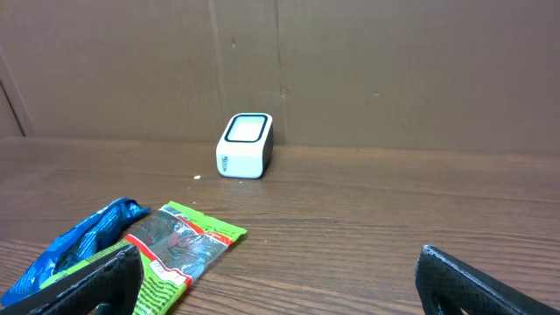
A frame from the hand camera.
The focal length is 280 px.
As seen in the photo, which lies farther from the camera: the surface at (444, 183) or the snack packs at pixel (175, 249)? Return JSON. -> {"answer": "surface at (444, 183)"}
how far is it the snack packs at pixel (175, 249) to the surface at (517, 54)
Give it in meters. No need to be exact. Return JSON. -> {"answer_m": 0.63}
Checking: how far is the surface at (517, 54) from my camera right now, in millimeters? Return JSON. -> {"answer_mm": 491}
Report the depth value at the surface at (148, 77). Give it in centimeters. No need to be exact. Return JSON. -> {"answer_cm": 69}
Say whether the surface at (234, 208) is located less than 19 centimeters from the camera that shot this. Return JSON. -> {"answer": false}
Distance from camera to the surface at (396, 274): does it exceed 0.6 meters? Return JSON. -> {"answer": false}
